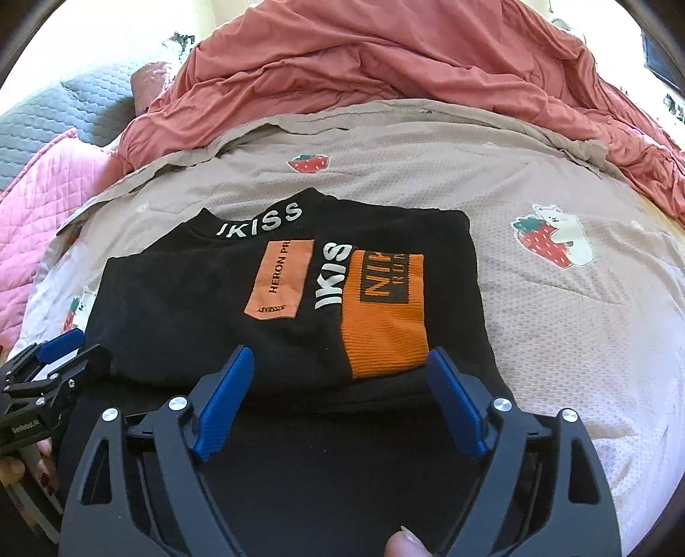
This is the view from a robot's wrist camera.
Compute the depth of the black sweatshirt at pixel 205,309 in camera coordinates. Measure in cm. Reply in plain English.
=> I'd estimate 18 cm.
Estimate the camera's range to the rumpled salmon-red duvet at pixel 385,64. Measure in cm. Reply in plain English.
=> It's about 36 cm away.
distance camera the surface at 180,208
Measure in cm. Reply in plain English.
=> I'd estimate 31 cm.
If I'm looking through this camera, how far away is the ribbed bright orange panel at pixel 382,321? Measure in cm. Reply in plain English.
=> Roughly 16 cm.
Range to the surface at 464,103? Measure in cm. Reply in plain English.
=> Estimated at 34 cm.
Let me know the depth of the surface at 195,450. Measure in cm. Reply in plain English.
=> About 5 cm.
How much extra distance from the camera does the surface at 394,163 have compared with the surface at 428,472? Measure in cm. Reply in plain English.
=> The gap is 19 cm.
